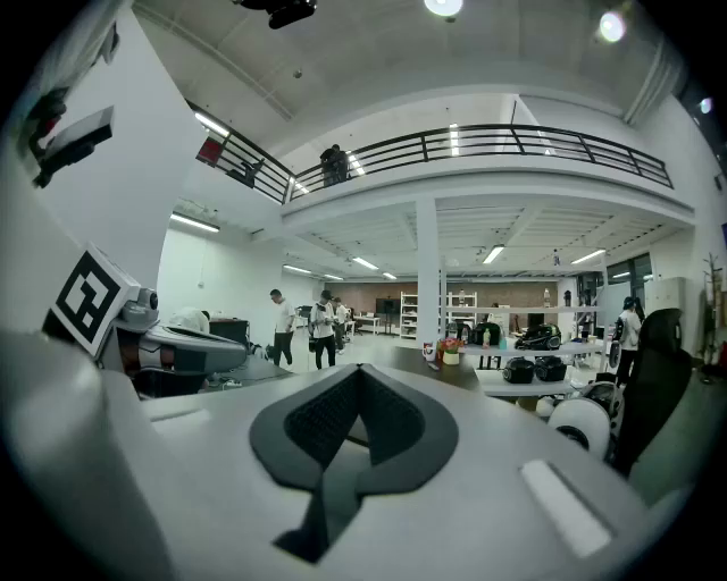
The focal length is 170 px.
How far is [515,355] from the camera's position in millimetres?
1258

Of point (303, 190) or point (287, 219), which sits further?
point (303, 190)

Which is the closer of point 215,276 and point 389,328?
point 215,276

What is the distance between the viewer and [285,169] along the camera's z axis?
2826 mm

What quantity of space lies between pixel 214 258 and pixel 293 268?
94.33 inches

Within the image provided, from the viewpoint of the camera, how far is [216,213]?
2312 mm

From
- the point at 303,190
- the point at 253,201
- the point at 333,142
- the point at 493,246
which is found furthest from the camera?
the point at 333,142

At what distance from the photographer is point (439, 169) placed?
1.495 meters

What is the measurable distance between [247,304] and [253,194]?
221.6 centimetres

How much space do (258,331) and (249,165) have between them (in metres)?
3.331

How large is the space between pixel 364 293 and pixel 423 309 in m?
4.117

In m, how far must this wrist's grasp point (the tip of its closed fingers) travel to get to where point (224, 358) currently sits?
0.123

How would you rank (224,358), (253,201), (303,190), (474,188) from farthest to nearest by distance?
1. (303,190)
2. (253,201)
3. (474,188)
4. (224,358)

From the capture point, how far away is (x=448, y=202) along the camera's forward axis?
5.405 ft

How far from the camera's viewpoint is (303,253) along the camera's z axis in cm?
476.6

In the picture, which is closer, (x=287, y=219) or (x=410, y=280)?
(x=287, y=219)

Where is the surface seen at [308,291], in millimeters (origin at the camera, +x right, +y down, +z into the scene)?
(-1799, 118, 5401)

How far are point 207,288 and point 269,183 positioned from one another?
7.646 feet

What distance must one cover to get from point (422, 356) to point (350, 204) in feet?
6.185

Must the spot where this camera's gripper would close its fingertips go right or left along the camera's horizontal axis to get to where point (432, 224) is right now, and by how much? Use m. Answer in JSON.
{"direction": "right", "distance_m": 0.697}

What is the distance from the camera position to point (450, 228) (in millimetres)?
2715

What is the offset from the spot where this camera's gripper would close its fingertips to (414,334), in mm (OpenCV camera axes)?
(1573, 1412, 5039)

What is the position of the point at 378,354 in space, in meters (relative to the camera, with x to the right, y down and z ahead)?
(0.115, 0.522, 1.276)

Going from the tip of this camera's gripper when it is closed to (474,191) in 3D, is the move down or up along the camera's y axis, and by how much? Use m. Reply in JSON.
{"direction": "up", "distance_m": 1.024}

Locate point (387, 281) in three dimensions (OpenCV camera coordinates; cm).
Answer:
(76.5, -17.5, 542.6)

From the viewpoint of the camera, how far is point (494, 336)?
60.38 inches

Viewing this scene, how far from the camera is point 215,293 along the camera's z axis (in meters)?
2.609
